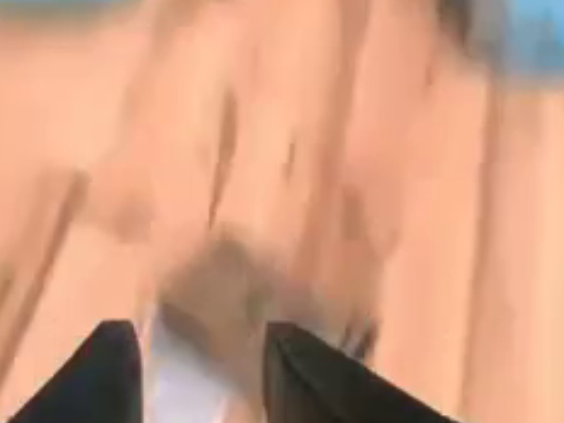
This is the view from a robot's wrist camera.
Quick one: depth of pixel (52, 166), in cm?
approx. 41.6 cm

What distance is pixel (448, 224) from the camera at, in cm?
approx. 49.1 cm

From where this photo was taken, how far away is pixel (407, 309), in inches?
approx. 17.7 in

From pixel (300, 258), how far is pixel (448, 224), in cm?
approx. 10.1 cm

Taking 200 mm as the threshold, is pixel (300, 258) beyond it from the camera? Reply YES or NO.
YES

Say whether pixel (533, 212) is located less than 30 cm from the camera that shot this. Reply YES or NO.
NO

